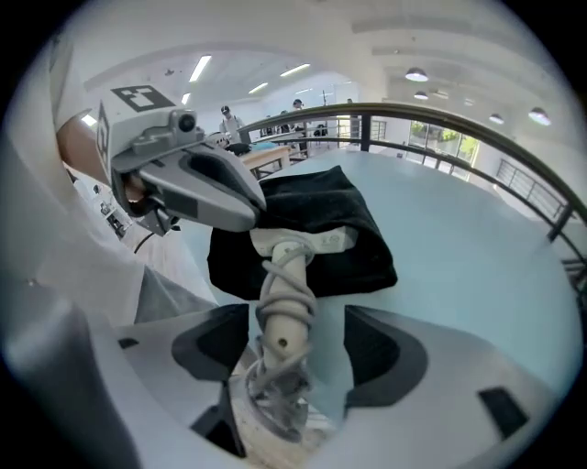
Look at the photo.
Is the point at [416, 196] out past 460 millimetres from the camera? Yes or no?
no
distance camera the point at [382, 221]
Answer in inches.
around 9.0 inches
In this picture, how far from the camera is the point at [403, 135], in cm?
around 462.9 centimetres
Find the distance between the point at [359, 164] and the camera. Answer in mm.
around 460 millimetres
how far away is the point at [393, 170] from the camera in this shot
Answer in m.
around 0.402 metres
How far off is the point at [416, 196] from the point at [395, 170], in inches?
around 7.3 inches
